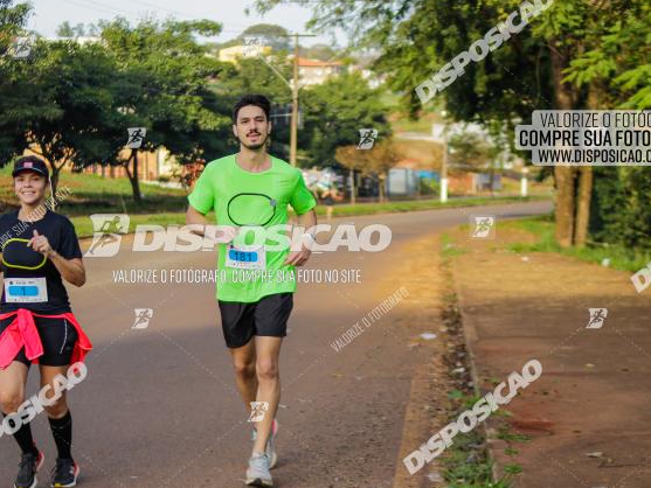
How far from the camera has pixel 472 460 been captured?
20.4ft

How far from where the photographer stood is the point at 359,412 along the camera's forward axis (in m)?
7.54

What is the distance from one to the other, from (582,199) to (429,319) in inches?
427

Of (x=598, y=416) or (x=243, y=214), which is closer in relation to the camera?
(x=243, y=214)

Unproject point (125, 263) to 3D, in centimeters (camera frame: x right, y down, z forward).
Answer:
(-381, 37, 1895)

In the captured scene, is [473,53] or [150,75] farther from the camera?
[150,75]

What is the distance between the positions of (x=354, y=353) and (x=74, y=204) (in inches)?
1338

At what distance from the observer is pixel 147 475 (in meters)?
5.65

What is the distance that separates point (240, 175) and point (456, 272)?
13.2m

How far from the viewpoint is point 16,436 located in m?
5.23

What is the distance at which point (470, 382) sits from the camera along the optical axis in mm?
8795

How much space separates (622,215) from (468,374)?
13165 millimetres

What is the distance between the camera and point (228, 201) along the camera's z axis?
5.49 meters

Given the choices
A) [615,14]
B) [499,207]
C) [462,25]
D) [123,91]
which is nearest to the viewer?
[615,14]

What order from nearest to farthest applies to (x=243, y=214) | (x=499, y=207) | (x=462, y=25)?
(x=243, y=214), (x=462, y=25), (x=499, y=207)

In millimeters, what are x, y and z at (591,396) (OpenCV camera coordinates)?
(2023, 1163, 7803)

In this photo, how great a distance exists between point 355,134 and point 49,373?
66.2 meters

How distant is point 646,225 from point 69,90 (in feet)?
81.2

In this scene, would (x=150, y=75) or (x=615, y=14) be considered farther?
(x=150, y=75)

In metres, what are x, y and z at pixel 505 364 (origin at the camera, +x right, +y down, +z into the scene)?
(1.60, 1.08, 9.07)

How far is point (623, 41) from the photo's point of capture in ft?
39.5

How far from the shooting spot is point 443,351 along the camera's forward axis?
10.5m

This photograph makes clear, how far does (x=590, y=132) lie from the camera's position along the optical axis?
20319 mm
